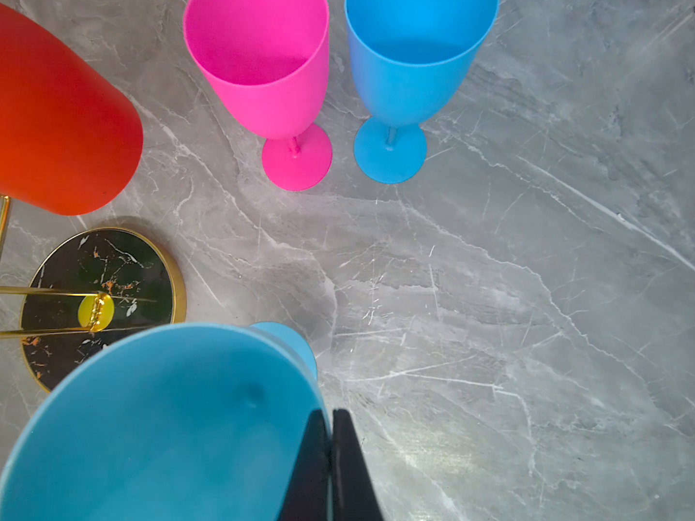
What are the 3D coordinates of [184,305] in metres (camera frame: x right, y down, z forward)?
(-0.161, 0.040, 0.314)

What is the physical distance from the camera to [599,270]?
1.047 ft

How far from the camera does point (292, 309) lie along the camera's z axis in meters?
0.317

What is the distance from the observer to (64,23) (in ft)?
1.202

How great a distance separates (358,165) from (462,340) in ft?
0.622

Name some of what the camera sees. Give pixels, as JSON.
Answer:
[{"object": "standing blue glass", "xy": [157, 437]}]

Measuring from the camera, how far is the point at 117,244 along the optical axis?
12.11 inches

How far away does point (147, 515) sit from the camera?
107mm

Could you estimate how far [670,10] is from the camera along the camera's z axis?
0.355m

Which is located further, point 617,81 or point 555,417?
point 617,81

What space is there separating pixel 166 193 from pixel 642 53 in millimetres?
523

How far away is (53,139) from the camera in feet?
0.468

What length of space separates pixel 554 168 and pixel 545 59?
4.61 inches

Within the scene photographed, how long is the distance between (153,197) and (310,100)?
22.9 cm

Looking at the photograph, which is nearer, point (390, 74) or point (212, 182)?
point (390, 74)

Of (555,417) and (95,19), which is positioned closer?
(555,417)

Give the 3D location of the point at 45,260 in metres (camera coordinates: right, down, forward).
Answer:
(-0.301, -0.001, 0.307)

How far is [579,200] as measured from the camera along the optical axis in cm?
32.8
